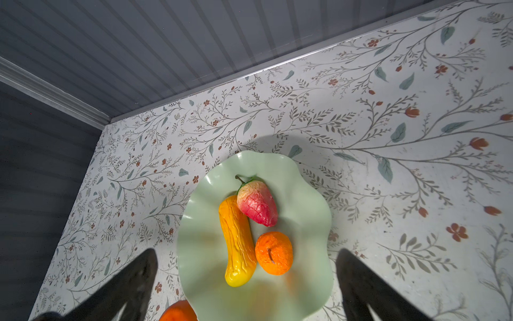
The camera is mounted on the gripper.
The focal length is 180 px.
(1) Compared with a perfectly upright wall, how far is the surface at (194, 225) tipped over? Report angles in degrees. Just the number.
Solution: 42
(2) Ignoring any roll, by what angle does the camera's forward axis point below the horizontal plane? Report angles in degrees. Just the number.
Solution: 58
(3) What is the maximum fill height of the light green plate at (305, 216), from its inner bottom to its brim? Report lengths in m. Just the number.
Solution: 0.058
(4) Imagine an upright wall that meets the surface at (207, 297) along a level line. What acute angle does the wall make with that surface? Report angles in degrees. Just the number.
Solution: 35
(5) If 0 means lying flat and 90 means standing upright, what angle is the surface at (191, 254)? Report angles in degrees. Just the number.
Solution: 55
